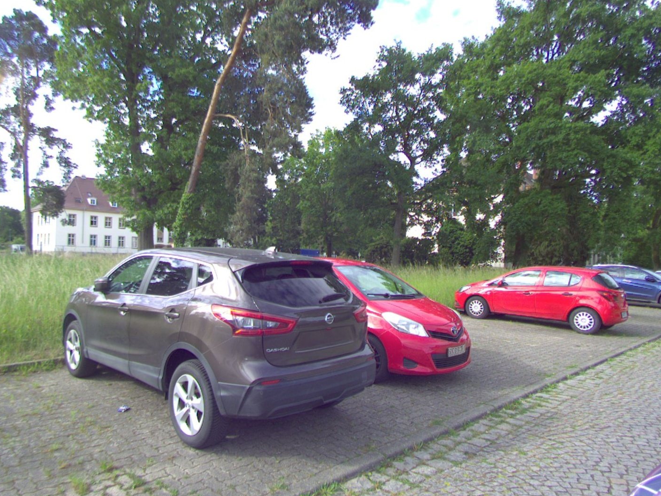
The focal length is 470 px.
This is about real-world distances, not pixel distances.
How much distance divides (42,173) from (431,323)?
43.9 metres

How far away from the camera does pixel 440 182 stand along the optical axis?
36862mm

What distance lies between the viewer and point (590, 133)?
38.9 meters

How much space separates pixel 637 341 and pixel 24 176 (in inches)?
1698

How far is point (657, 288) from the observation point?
1932cm

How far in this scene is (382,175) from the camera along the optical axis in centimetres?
3598

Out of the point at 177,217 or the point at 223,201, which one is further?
the point at 223,201

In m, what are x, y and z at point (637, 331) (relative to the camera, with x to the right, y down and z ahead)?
(7.16, 1.89, 11.92)

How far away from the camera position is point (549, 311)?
39.2 feet

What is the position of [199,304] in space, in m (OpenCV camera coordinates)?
(-1.06, 0.44, 3.70)

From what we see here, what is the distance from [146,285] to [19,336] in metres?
3.03

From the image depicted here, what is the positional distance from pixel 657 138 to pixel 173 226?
34.2 meters

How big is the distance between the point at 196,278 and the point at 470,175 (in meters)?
31.8

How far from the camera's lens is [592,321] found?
1132 cm

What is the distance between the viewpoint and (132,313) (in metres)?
4.39

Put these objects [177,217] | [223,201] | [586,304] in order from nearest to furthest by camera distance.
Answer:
1. [586,304]
2. [177,217]
3. [223,201]

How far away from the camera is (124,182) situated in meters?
29.1

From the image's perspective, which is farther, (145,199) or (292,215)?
(292,215)

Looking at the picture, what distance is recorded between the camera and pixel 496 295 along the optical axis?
12.7 meters

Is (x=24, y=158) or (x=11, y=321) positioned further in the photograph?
(x=24, y=158)

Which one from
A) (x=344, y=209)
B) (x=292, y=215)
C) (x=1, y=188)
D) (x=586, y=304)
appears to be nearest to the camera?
(x=586, y=304)

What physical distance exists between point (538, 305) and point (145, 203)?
83.8 ft

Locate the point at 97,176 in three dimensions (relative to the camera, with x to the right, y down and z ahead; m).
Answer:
(-15.99, -4.77, 30.56)
